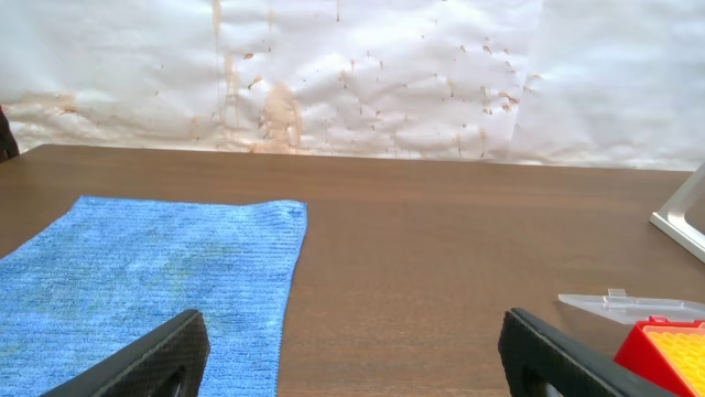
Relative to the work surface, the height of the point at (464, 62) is 16.1 centimeters.
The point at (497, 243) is 0.0 centimeters above the work surface.
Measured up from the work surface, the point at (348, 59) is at 15.7 centimeters.
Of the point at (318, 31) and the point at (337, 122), the point at (337, 122) is lower.
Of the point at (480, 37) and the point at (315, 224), the point at (315, 224) is lower.
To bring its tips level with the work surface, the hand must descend 17.1 centimeters.
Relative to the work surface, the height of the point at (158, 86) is 10.3 centimeters.
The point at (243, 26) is 19.8 centimeters above the work surface.
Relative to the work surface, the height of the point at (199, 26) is 19.6 centimeters.
